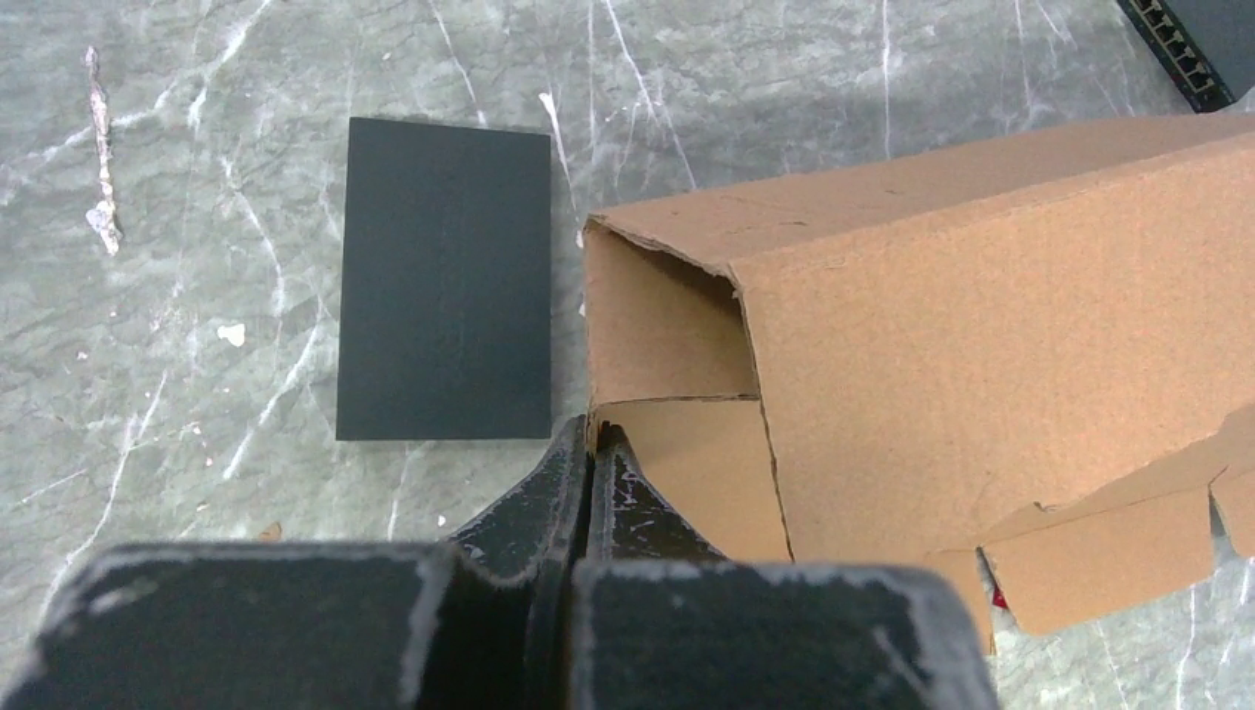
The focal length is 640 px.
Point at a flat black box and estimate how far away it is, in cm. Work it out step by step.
Pixel: (446, 283)
Endpoints: (443, 126), (443, 438)
Size in the image = 438 − 126 = 312 px
True size ≈ 15.6 cm
Distance = focal length × true size / size in the image = 640 × 15.6 / 312 = 32.0 cm
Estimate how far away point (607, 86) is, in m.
0.374
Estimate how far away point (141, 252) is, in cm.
30.4
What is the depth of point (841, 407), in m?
0.110
